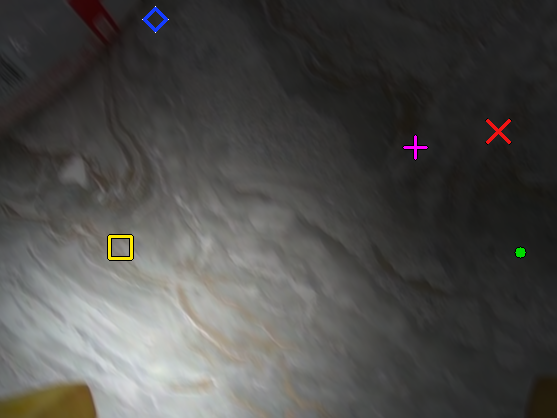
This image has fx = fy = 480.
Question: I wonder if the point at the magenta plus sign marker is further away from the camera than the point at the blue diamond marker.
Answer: No

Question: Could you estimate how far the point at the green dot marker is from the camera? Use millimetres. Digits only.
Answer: 200

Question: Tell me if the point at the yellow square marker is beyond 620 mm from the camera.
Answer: No

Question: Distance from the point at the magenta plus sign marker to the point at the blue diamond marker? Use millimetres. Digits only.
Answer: 183

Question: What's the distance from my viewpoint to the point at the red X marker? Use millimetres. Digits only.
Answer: 216

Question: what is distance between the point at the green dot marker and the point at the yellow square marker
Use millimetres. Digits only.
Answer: 205

